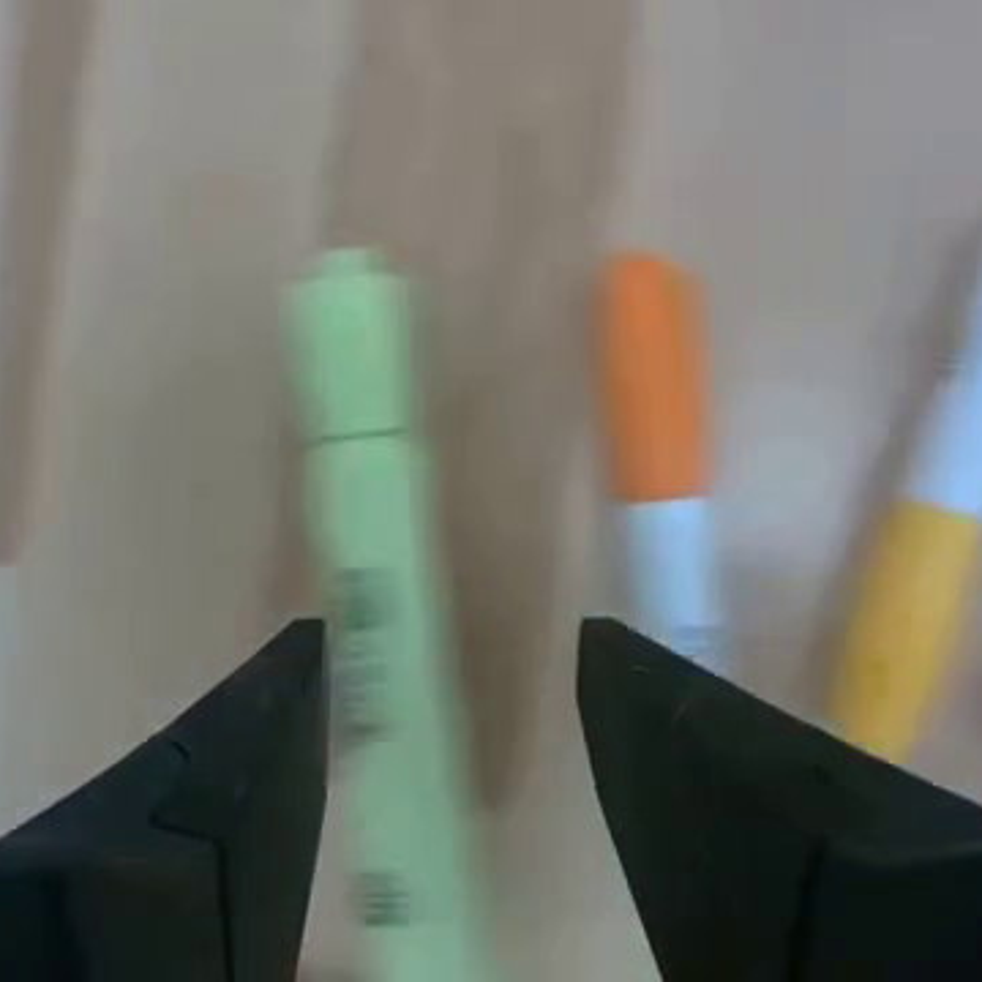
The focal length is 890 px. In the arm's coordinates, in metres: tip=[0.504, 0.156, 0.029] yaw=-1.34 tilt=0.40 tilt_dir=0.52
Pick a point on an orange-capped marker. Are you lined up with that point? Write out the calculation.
Orange-capped marker: at (653, 323)
Where the gripper would land: (458, 613)
Offset right in the picture ≈ 0.030 m
Offset up in the picture ≈ 0.045 m
Picture right, in the arm's axes = (cos(yaw), sin(yaw)) = (cos(-1.34), sin(-1.34)) = (0.229, -0.973)
Picture up, in the arm's axes = (-sin(yaw), cos(yaw)) = (0.973, 0.229)
Move = offset right · picture right + offset up · picture up = 0.030 · (0.229, -0.973) + 0.045 · (0.973, 0.229) = (0.051, -0.019) m
Goal = tip + move = (0.504, 0.156) + (0.051, -0.019) = (0.555, 0.137) m
Distance to move = √(0.051² + (-0.019)²) = 0.054 m
Lined up (within 0.02 m)? 0.054 ≥ 0.02, so no
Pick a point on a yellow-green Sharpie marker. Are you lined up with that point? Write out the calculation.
Yellow-green Sharpie marker: at (369, 503)
Where the gripper would land: (458, 613)
Offset right in the picture ≈ -0.013 m
Offset up in the picture ≈ 0.018 m
Picture right, in the arm's axes = (cos(yaw), sin(yaw)) = (cos(-1.34), sin(-1.34)) = (0.229, -0.973)
Picture up, in the arm's axes = (-sin(yaw), cos(yaw)) = (0.973, 0.229)
Move = offset right · picture right + offset up · picture up = -0.013 · (0.229, -0.973) + 0.018 · (0.973, 0.229) = (0.015, 0.017) m
Goal = tip + move = (0.504, 0.156) + (0.015, 0.017) = (0.519, 0.173) m
Distance to move = √(0.015² + 0.017²) = 0.023 m
Lined up (within 0.02 m)? 0.023 ≥ 0.02, so no
